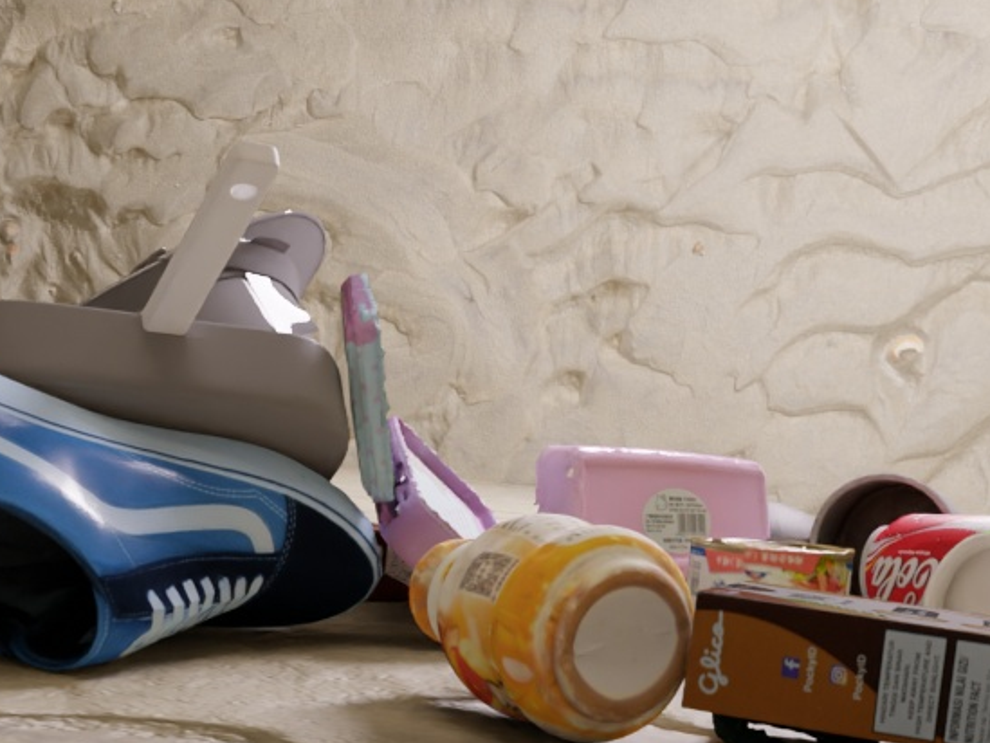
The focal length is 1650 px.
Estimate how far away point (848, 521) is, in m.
0.929
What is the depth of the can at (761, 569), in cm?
86.9
